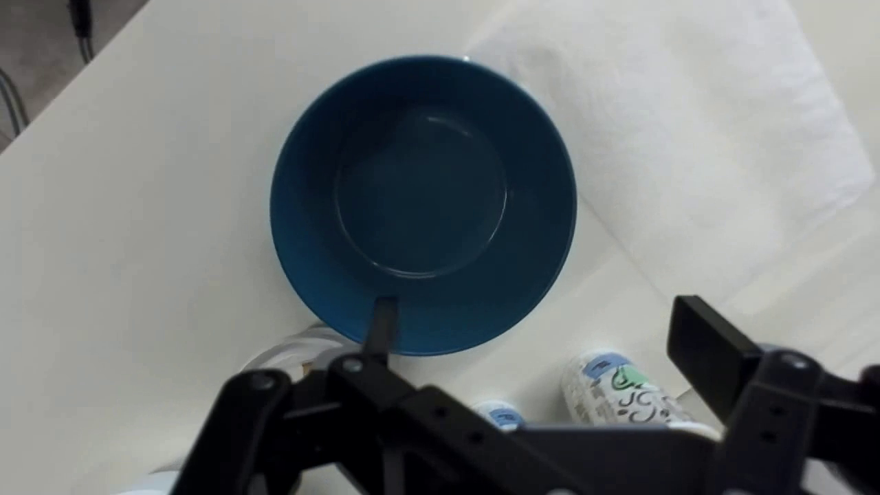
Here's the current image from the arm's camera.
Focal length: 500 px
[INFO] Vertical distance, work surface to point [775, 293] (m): 0.000
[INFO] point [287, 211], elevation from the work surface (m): 0.056
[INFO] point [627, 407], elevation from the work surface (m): 0.084
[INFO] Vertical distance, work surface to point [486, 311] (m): 0.054
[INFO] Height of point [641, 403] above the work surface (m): 0.086
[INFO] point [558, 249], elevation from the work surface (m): 0.061
